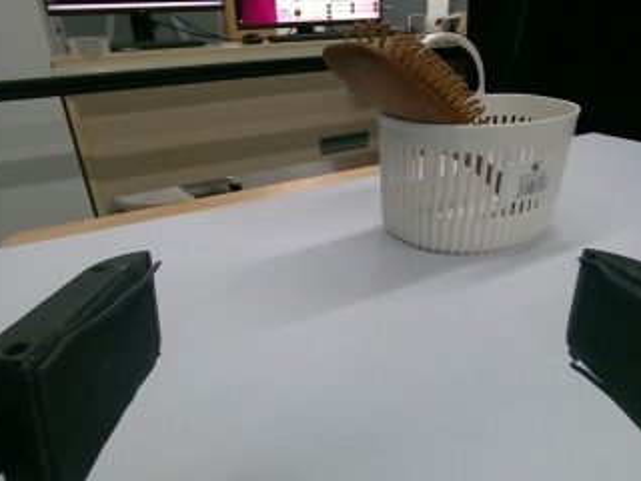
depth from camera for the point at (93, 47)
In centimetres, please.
121.1 centimetres.
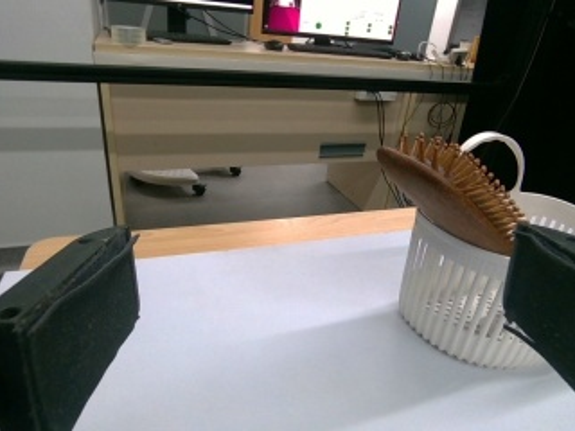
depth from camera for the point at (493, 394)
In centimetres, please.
28.0 centimetres.
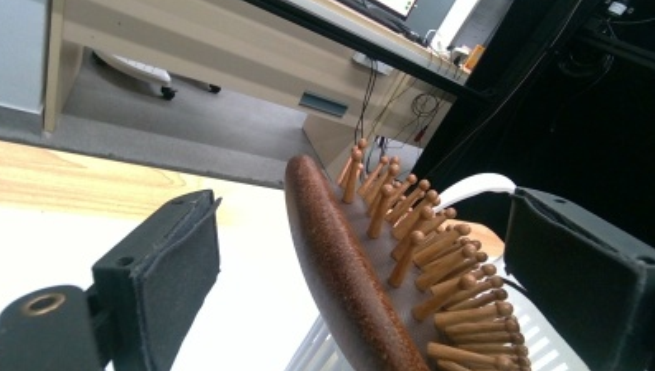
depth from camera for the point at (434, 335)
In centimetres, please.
6.4 centimetres.
